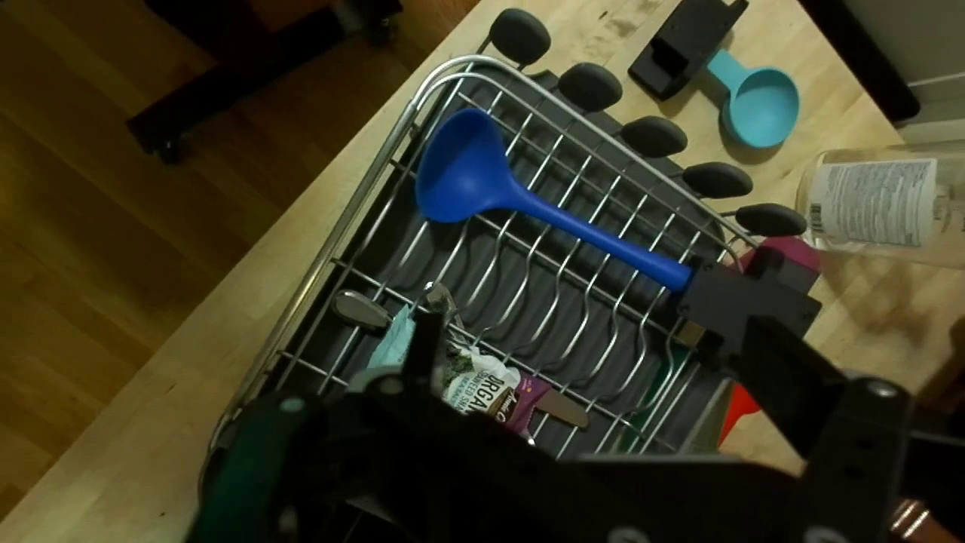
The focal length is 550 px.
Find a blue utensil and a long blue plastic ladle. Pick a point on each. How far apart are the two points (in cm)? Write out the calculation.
Blue utensil: pixel (762, 106), depth ≈ 53.0 cm
Long blue plastic ladle: pixel (467, 185), depth ≈ 43.5 cm
Gap in the image plane ≈ 29.3 cm
Depth gap = 53.0 - 43.5 = 9.5 cm
Total distance = √(gap in the image plane² + depth gap²) = √(29.3² + 9.5²) = 30.8 cm
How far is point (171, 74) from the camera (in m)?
1.352
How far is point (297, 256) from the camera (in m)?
0.488
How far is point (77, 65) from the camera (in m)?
1.314
